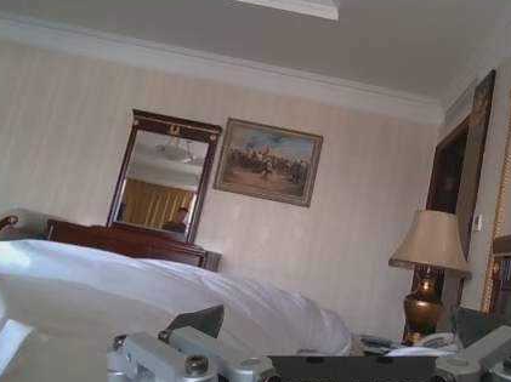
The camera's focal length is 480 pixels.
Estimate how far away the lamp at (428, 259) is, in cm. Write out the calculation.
True span ≈ 56.2 cm
Endpoints: (419, 211), (439, 318)
Apparent span = sqrt((439 - 419)^2 + (318 - 211)^2) = 109 px
Depth = focal length * true span / apparent span = 480 * 56.2 / 109 = 247.5 cm
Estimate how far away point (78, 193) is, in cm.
377.5
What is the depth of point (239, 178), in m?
3.81
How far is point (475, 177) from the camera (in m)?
2.73
